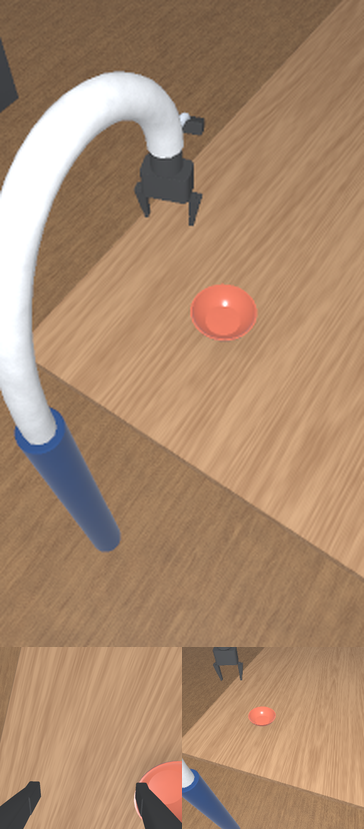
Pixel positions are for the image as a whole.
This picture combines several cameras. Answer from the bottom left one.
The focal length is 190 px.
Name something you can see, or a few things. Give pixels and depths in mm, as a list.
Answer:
- bowl (181, 790): 329 mm

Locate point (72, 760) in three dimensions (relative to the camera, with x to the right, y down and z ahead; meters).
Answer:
(-0.033, 0.039, 0.328)

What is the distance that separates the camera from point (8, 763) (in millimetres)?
336

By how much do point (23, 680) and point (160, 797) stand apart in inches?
12.20

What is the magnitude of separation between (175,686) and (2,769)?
0.324 meters

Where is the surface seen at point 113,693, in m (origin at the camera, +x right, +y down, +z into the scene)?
(0.037, -0.071, 0.294)

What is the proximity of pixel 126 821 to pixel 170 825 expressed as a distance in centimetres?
28.4

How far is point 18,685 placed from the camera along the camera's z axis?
29.9cm

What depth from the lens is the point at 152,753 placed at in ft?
1.040

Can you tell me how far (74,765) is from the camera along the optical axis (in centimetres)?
33.0

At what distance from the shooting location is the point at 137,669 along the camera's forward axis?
0.282 meters

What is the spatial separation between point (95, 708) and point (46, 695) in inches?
3.18

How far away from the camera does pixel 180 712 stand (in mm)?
296

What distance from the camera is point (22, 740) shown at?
32.3 centimetres

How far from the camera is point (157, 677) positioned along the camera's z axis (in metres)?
0.283
